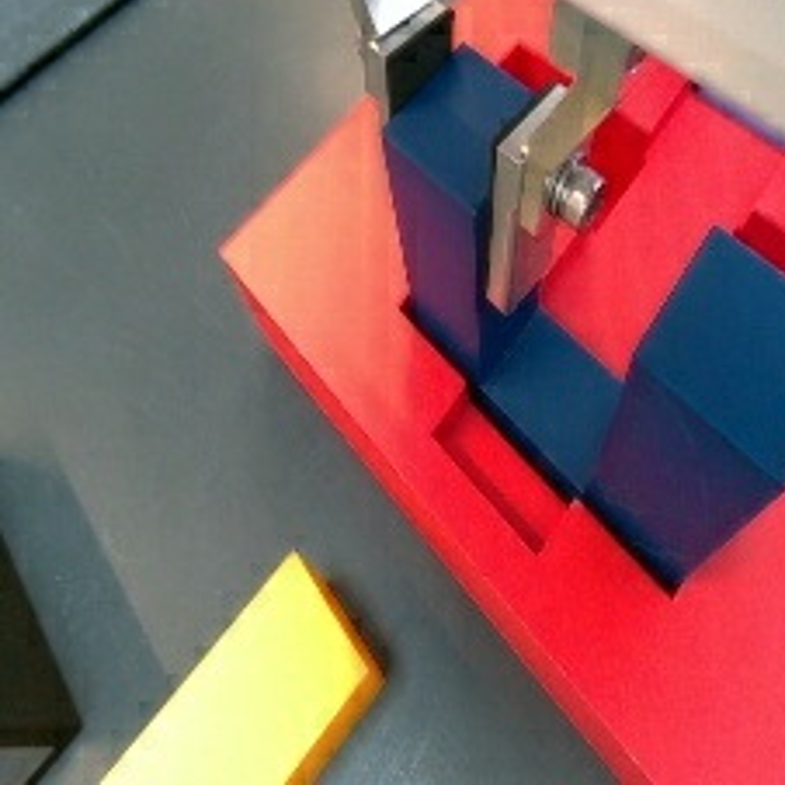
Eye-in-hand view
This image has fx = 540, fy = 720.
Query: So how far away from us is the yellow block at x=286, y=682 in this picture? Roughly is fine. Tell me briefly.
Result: Approximately 16 cm.
